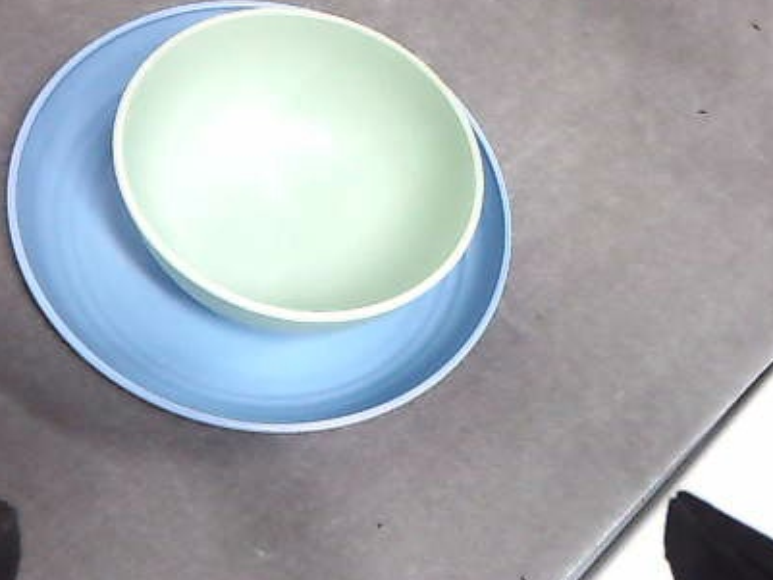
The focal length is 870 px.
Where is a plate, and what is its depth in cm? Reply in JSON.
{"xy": [213, 369], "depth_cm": 33.7}
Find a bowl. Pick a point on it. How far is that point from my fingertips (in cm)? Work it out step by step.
Where the fingertips would meet: at (353, 521), depth ~ 12.3 cm
Bowl: at (299, 160), depth ~ 38.5 cm
Forward = object depth - fingertip depth = 38.5 - 12.3 = 26.2 cm
Right of the fingertips ~ -2.1 cm
Down from the fingertips ~ -9.6 cm
Straight-line distance = sqrt(forward**2 + right**2 + down**2) = sqrt(26.2**2 + (-2.1)**2 + (-9.6)**2) = 28.0 cm
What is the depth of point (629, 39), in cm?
46.5
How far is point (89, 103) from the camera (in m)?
0.372
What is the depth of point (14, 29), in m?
0.394
